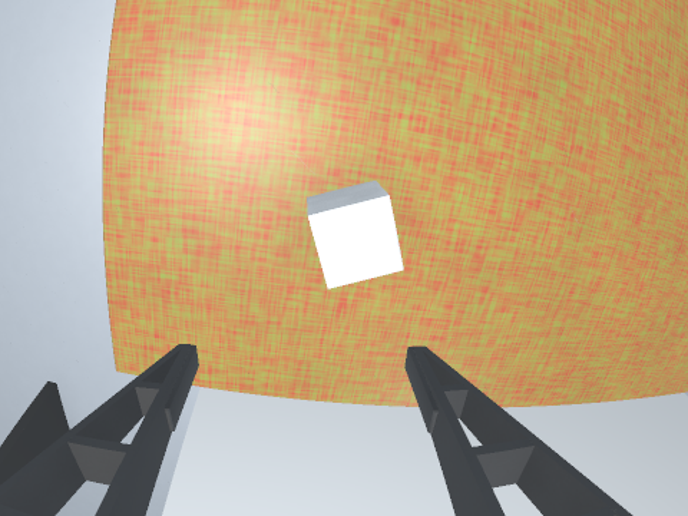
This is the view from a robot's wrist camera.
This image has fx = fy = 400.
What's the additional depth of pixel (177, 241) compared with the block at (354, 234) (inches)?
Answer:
Something like 1.4 inches.
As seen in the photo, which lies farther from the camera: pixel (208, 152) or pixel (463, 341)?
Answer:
Looks like pixel (463, 341).
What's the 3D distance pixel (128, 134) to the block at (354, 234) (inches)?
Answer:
They're about 6.2 inches apart.
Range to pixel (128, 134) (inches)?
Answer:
It's 8.7 inches away.
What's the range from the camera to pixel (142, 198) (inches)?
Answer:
9.4 inches, roughly.
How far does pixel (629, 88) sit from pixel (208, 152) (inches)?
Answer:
Best guess: 12.4 inches.
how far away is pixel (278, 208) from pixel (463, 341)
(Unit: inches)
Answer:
About 6.9 inches apart.
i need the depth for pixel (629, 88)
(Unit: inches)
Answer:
Around 9.4 inches.
